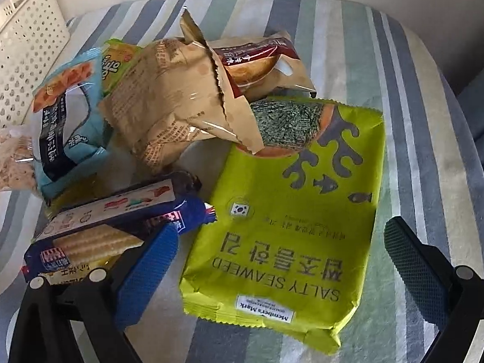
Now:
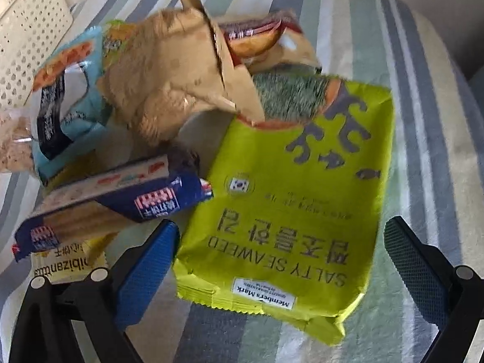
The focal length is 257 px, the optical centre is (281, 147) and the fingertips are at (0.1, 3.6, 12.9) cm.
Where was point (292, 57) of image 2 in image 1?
[288, 82]
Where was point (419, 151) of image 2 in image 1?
[410, 170]
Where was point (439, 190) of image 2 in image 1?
[429, 207]
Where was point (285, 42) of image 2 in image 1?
[281, 68]
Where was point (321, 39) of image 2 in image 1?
[315, 59]
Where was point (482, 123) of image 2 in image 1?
[471, 139]
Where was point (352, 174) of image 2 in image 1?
[344, 198]
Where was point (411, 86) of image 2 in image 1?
[403, 105]
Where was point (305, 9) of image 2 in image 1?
[300, 29]
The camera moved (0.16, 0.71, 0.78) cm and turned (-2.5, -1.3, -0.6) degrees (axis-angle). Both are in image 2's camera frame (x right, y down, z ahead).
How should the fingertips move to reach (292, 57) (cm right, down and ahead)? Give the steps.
In image 1: (288, 82)
Lens distortion: too large to triangulate
Depth: about 15.8 cm
Right of the camera: about 0.7 cm
Down from the camera: about -5.8 cm
Offset = (right, down, depth) - fingertips = (0.7, -5.8, 15.8) - (0.1, 3.6, 12.9) = (0.6, -9.4, 2.9) cm
Would the fingertips close on that exact spot? no
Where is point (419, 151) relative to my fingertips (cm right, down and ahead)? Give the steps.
In image 1: (410, 170)
Lens distortion: too large to triangulate
Depth: about 15.7 cm
Right of the camera: about 9.4 cm
Down from the camera: about 0.3 cm
Offset = (right, down, depth) - fingertips = (9.4, 0.3, 15.7) - (0.1, 3.6, 12.9) = (9.3, -3.3, 2.8) cm
Would the fingertips close on that exact spot? no
